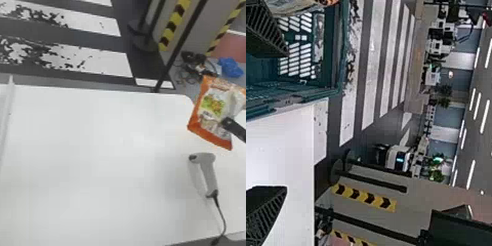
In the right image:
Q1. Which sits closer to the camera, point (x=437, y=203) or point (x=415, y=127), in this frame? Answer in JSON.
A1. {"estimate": "point (x=437, y=203)"}

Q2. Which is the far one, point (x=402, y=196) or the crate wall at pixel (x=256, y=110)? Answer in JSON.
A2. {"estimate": "point (x=402, y=196)"}

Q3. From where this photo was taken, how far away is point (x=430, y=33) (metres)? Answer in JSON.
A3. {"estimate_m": 8.55}

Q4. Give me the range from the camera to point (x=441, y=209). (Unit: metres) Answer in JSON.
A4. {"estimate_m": 2.51}

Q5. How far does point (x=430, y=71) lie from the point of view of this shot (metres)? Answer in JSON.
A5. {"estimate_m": 8.77}

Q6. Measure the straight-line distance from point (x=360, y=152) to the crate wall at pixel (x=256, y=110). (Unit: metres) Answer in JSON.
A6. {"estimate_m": 3.35}

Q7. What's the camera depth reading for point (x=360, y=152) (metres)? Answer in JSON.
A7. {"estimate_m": 3.57}

